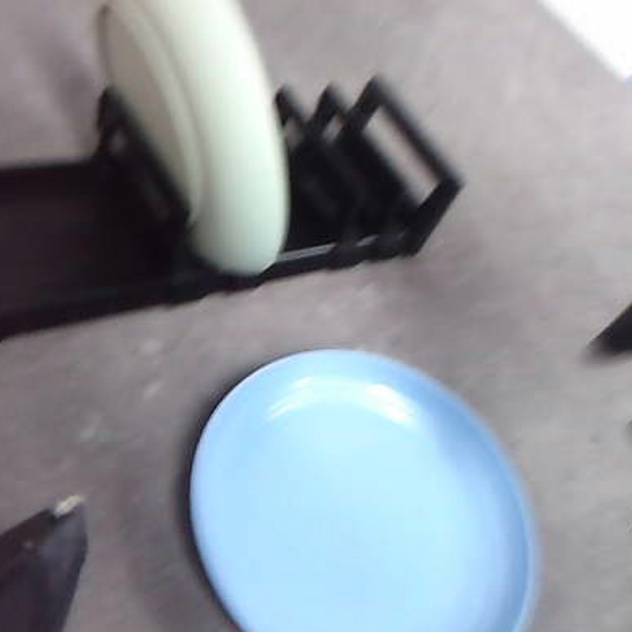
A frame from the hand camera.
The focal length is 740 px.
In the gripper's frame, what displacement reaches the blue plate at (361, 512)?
left: 0.1 inches, then down: 6.6 inches, then forward: 9.9 inches

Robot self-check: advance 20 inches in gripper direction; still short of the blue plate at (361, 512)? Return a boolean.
false

